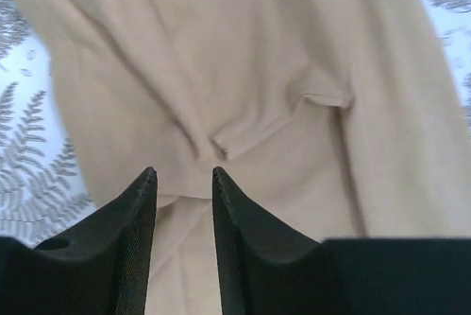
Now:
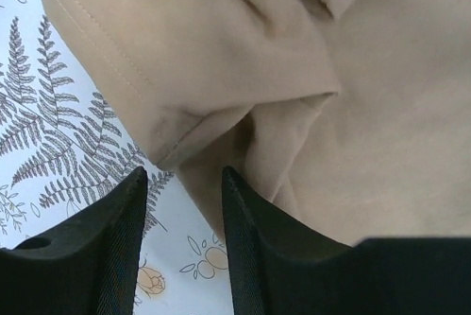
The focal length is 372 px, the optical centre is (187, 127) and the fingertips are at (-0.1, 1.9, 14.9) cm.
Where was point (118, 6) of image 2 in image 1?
[111, 113]
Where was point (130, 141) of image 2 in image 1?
[75, 195]
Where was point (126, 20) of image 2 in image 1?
[114, 123]
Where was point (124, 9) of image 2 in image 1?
[114, 116]
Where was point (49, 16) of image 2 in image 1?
[54, 97]
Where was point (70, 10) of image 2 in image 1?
[80, 105]
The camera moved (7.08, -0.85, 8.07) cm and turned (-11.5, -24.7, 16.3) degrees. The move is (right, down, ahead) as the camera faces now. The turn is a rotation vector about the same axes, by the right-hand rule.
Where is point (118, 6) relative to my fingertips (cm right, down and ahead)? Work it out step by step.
In image 1: (111, 113)
Lens distortion: small
Corrected for the turn = (111, 113) rotated by (11.5, 24.7, -16.3) degrees = (260, 36)
Disparity in x = 260 - 118 = 142 px
Pixels from centre = 260 - 187 = 73 px
Depth = (focal length · move right - pixels from centre · move ahead) / disparity = (372 · 7.08 - 73 · 8.07) / 142 = (2633.76 - 589.11) / 142 = 2044.65 / 142 = 14.4 cm
Right of the camera = (x - centre x) · depth / focal length = (118 - 187) · 14.4 / 372 = -2.7 cm
Down from the camera = (y - centre y) · depth / focal length = (6 - 127) · 14.4 / 372 = -4.7 cm
Offset = (right, down, depth) - fingertips = (-2.7, -4.7, 14.4) - (-0.1, 1.9, 14.9) = (-2.6, -6.6, -0.5) cm
Would the fingertips close on that exact spot? no
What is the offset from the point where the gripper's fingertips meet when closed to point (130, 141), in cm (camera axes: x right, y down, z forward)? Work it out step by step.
In image 1: (75, 195)
Lens distortion: small
Corrected for the turn = (75, 195) rotated by (11.5, 24.7, -16.3) degrees = (250, 124)
Disparity in x = 250 - 130 = 120 px
Pixels from centre = 250 - 187 = 63 px
Depth = (focal length · move right - pixels from centre · move ahead) / disparity = (372 · 7.08 - 63 · 8.07) / 120 = (2633.76 - 508.41) / 120 = 2125.35 / 120 = 17.7 cm
Right of the camera = (x - centre x) · depth / focal length = (130 - 187) · 17.7 / 372 = -2.7 cm
Down from the camera = (y - centre y) · depth / focal length = (141 - 127) · 17.7 / 372 = 0.7 cm
Offset = (right, down, depth) - fingertips = (-2.7, 0.7, 17.7) - (-0.1, 1.9, 14.9) = (-2.6, -1.2, 2.8) cm
Would the fingertips close on that exact spot? no
